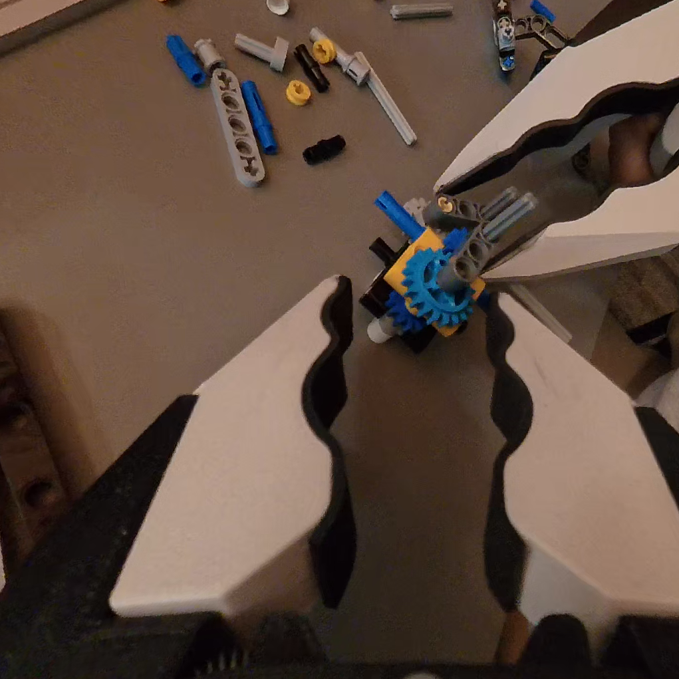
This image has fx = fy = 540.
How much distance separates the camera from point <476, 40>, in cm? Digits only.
25.0

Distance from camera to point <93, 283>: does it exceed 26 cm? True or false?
False

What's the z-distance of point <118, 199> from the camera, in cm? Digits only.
15.0

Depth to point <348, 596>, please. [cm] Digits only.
13.7

